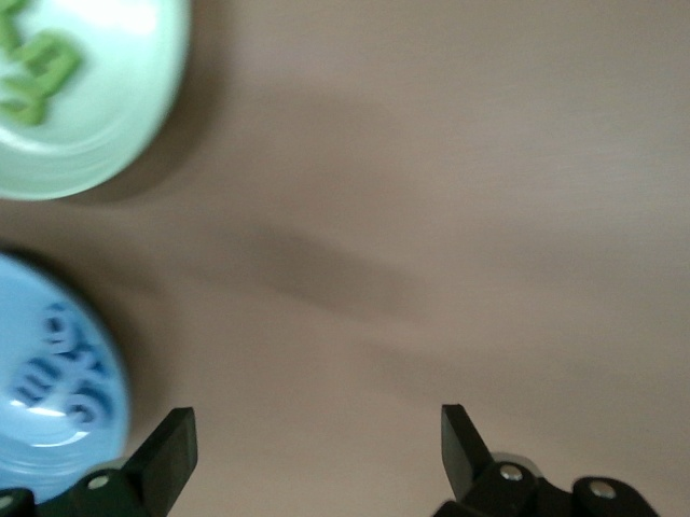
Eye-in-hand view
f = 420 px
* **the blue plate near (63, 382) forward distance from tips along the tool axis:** 10 centimetres
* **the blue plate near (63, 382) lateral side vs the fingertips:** left
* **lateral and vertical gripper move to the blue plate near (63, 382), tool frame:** left by 17 centimetres / down by 3 centimetres
